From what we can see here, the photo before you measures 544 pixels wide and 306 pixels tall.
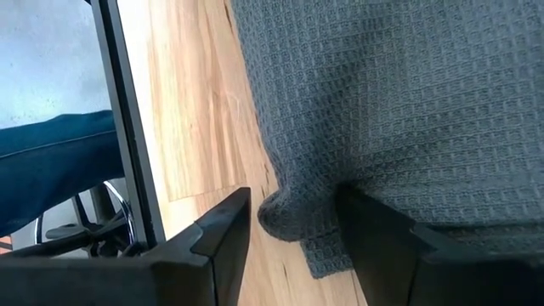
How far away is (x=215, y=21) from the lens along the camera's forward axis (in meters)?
0.12

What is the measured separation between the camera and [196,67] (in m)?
0.12

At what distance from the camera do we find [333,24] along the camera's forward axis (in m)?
0.09

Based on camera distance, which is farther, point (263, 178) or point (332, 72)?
point (263, 178)

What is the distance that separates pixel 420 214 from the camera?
85mm

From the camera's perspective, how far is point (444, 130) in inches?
3.29

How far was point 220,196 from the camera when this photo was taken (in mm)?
120

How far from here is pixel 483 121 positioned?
0.08 m

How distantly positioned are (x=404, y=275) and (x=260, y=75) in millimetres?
73

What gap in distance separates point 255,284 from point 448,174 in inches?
3.27

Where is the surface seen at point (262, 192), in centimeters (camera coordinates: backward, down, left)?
(-11.3, 1.6, 0.3)

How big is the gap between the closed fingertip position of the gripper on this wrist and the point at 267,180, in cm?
1.4

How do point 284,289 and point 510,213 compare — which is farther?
point 284,289

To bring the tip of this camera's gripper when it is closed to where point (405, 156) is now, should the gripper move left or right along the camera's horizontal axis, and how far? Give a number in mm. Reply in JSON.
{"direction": "right", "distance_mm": 33}

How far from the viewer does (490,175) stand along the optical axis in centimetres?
7.9

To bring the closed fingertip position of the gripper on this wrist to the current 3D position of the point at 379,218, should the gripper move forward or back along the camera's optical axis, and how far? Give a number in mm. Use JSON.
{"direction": "back", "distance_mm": 32}

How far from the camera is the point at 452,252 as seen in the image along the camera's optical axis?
5.9cm

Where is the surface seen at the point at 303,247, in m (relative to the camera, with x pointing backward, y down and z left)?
(-0.104, 0.036, -0.012)

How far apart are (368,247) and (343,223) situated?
0.059 ft

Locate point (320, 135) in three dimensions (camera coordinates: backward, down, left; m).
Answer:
(-0.094, -0.006, -0.017)

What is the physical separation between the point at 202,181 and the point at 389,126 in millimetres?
80

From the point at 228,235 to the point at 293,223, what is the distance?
0.126 ft

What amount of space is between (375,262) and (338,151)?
3.6cm

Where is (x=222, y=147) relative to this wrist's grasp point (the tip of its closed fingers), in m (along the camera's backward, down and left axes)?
(-0.010, -0.021, 0.031)

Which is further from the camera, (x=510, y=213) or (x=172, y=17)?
(x=172, y=17)
